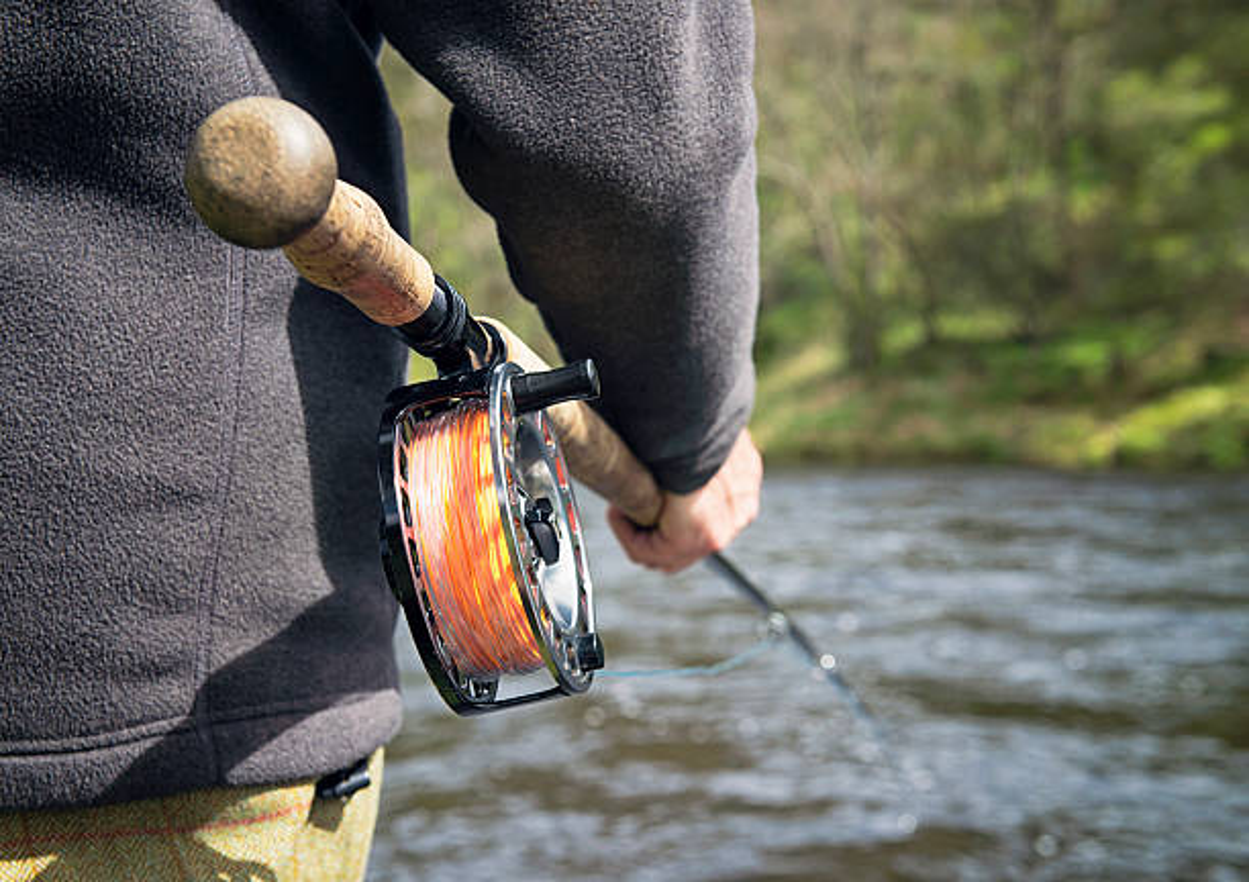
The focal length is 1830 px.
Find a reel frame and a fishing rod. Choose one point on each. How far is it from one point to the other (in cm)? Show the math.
Reel frame: at (517, 507), depth ~ 59.2 cm
Fishing rod: at (456, 429), depth ~ 60.4 cm
Offset in the image plane ~ 3.3 cm
Depth offset = 60.4 - 59.2 = 1.2 cm
Total distance = sqrt(offset in the image plane**2 + depth offset**2) = sqrt(3.3**2 + 1.2**2) = 3.5 cm
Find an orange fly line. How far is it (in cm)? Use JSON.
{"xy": [466, 544], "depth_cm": 59.8}
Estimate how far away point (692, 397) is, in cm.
69.4
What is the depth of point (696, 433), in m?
0.717
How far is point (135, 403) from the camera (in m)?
0.557
